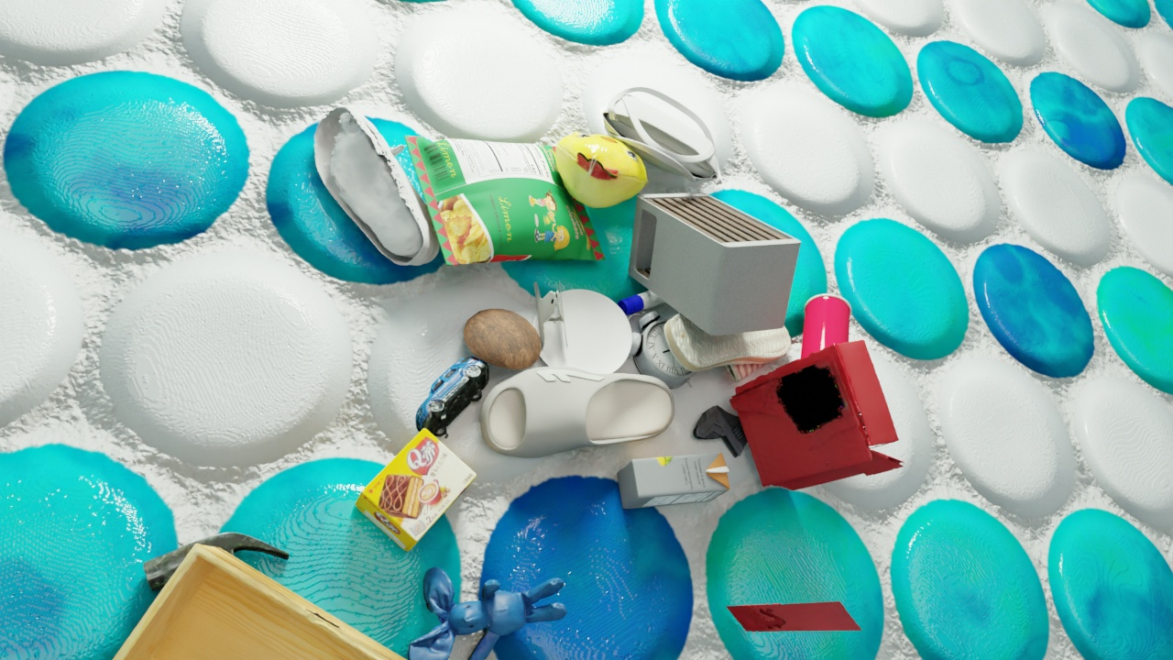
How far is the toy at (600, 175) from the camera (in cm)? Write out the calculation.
Edges: (556, 169), (646, 170)
Actual size ≈ 12.7 cm
Apparent size = √((646 − 556)² + (170 − 169)²) = 90 px
Focal length ≈ 840 px
Distance from the camera = focal length × actual size / apparent size = 840 × 12.7 / 90 = 118.5 cm
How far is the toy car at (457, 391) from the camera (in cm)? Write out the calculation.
Edges: (485, 362), (419, 430)
Actual size ≈ 11.4 cm
Apparent size = √((485 − 419)² + (430 − 362)²) = 95 px
Distance from the camera = focal length × actual size / apparent size = 840 × 11.4 / 95 = 100.8 cm
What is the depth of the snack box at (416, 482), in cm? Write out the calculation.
Edges: (450, 449), (379, 528)
Actual size ≈ 12.0 cm
Apparent size = √((450 − 379)² + (528 − 449)²) = 106 px
Distance from the camera = focal length × actual size / apparent size = 840 × 12.0 / 106 = 95.1 cm
